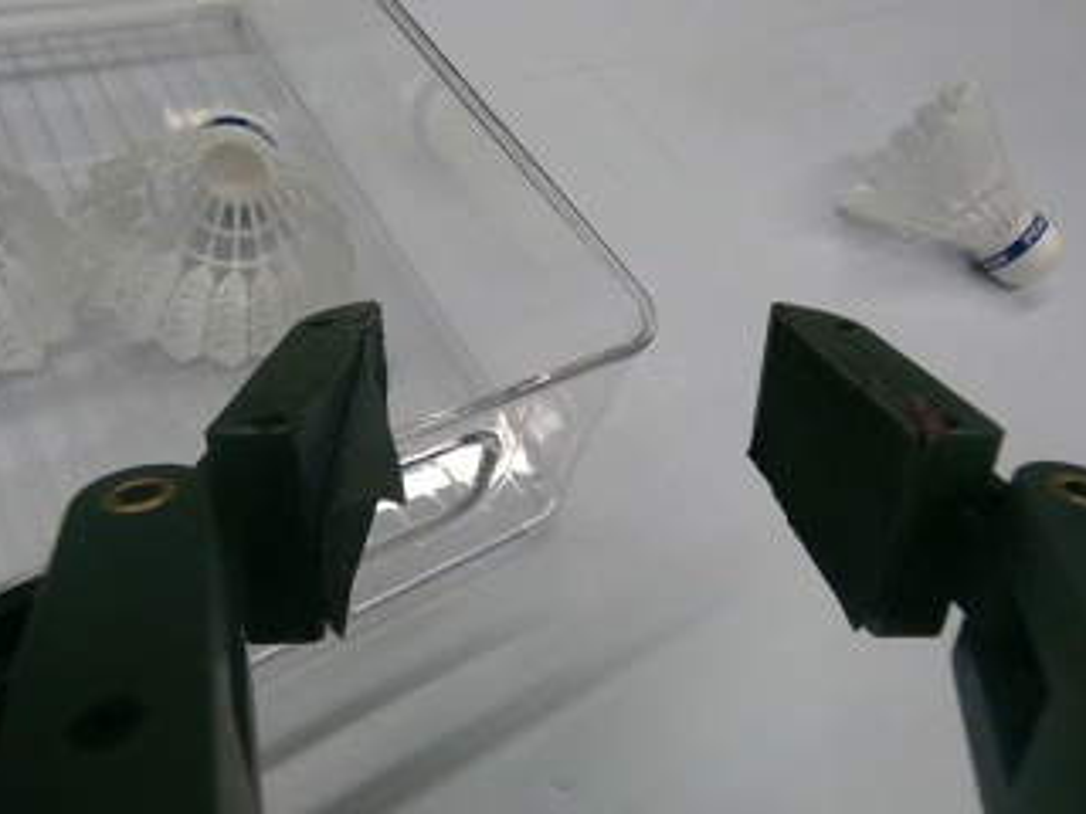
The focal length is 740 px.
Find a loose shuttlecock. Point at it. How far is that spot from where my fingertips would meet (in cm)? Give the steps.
Where the fingertips would meet: at (570, 376), depth ≈ 10.8 cm
Loose shuttlecock: at (962, 181), depth ≈ 26.2 cm
Ahead = object depth − fingertip depth = 26.2 − 10.8 = 15.4 cm
Right of the fingertips ≈ 14.7 cm
Down from the fingertips ≈ -7.7 cm
Total distance = √(ahead² + right² + down²) = √(15.4² + 14.7² + (-7.7)²) = 22.6 cm
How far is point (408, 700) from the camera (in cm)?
16.3
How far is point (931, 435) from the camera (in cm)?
7.8
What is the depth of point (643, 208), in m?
0.276
